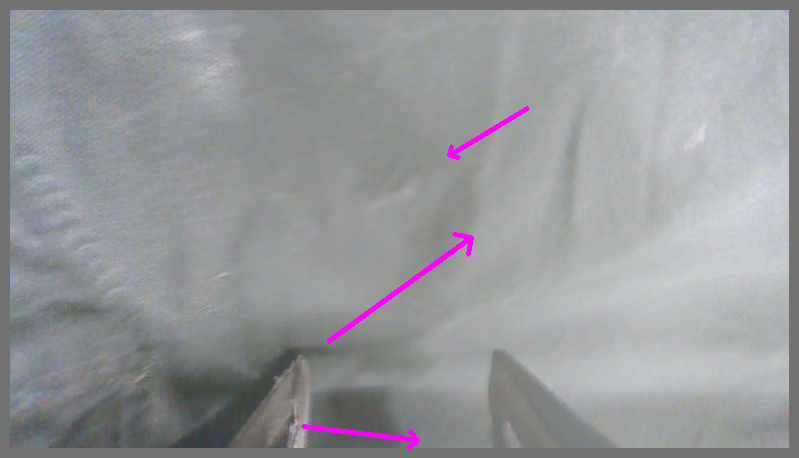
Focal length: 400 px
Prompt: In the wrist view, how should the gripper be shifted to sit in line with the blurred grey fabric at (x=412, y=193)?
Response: 0.4 cm right, 3.8 cm up

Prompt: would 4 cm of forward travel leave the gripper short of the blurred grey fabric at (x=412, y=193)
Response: no

